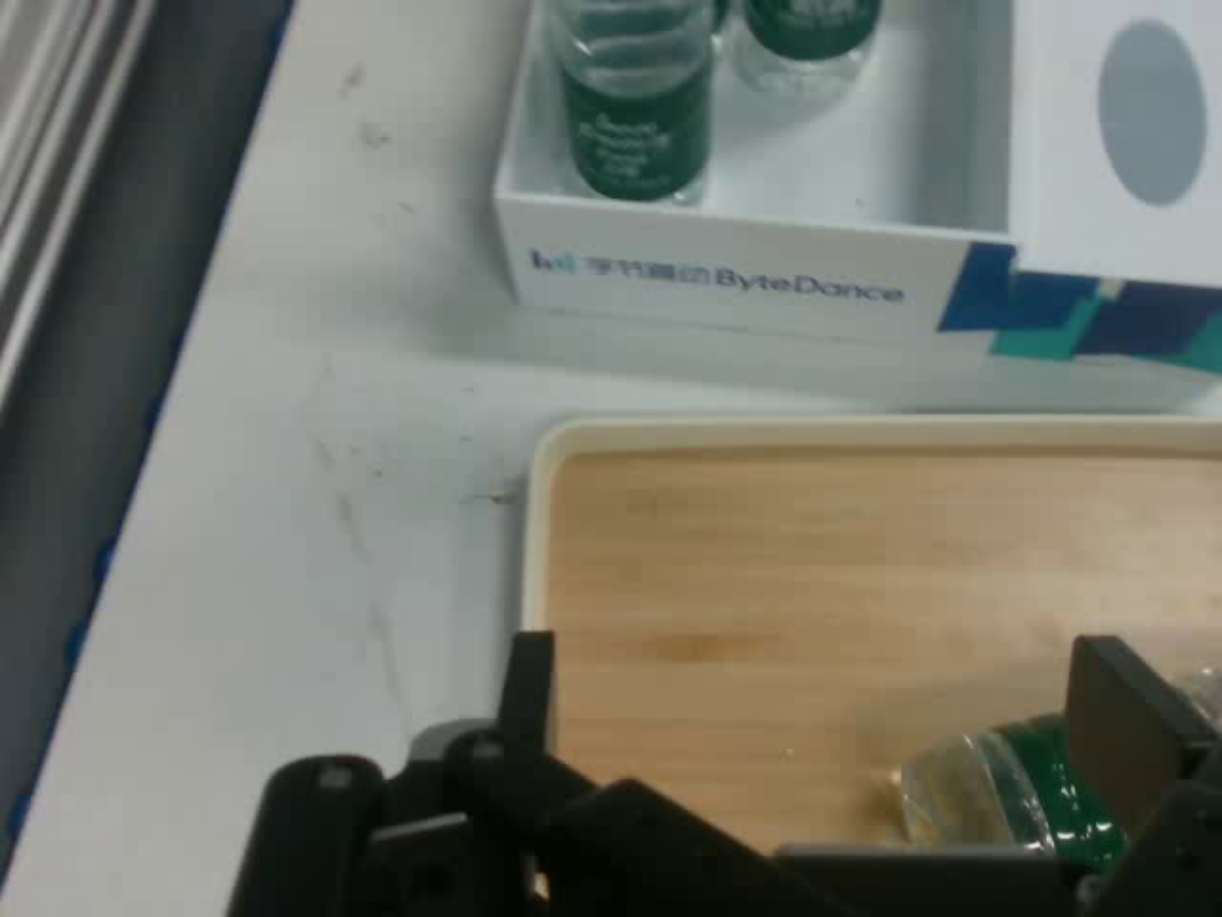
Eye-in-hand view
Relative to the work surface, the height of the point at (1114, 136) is 7 cm.
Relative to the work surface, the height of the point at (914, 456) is 0 cm.
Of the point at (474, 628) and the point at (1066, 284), the point at (1066, 284) is higher.
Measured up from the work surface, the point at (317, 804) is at 32 cm.
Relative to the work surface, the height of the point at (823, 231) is 8 cm.
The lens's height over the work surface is 44 cm.
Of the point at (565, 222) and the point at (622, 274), the point at (622, 274) is lower.
